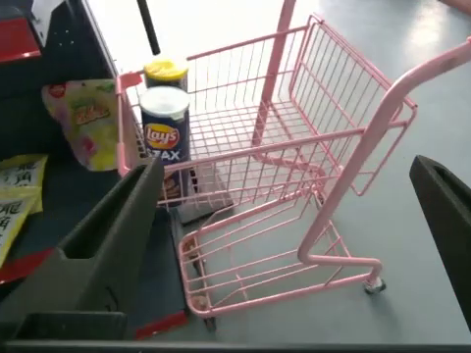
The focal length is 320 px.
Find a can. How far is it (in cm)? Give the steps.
Pixel: (167, 69)
Edges: (144, 70), (186, 73)
Apparent size = √((186 - 144)² + (73 - 70)²) = 42 px
Physical size ≈ 6.3 cm
Distance = focal length · physical size / apparent size = 320 · 6.3 / 42 = 48.0 cm
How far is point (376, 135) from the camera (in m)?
0.489
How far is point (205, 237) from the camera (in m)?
1.207
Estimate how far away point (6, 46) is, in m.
0.364
